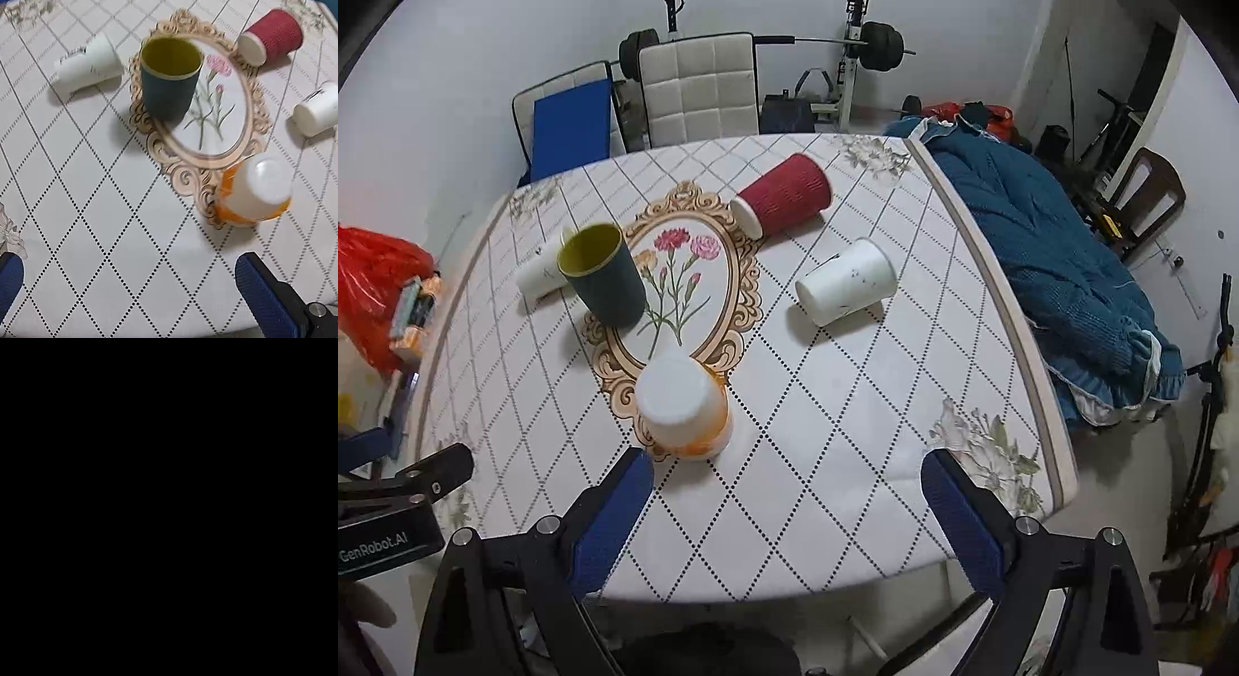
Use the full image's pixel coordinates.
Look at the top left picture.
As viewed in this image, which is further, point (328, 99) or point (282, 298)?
point (328, 99)

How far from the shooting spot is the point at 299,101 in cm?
41.3

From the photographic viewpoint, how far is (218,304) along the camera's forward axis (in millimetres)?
291

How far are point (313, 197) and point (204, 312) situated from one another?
228 mm

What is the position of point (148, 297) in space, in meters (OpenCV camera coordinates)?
(-0.021, 0.155, 0.288)

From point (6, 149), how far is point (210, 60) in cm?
36.2

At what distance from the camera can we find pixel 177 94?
0.989 ft

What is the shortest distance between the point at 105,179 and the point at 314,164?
320mm

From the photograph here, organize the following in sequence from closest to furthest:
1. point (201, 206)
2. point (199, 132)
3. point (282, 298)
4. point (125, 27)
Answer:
point (282, 298), point (201, 206), point (199, 132), point (125, 27)

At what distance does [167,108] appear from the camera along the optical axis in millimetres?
331

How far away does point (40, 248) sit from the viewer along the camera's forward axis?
294 mm

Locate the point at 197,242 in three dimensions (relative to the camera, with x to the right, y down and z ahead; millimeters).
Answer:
(37, 91, 317)

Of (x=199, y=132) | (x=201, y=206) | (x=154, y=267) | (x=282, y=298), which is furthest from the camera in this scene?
(x=199, y=132)

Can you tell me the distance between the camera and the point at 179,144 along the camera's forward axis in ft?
1.18

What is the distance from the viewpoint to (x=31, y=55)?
0.40 m

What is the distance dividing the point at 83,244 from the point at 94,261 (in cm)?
2.7

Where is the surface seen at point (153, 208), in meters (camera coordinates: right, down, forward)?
(-0.019, 0.050, 0.327)

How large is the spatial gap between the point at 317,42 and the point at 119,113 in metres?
0.49

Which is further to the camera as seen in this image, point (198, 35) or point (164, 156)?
point (198, 35)

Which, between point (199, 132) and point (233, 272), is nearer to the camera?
point (233, 272)

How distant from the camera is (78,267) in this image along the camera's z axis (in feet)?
0.96

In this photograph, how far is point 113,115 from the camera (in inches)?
14.47

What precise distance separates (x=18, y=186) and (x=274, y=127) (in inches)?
15.41
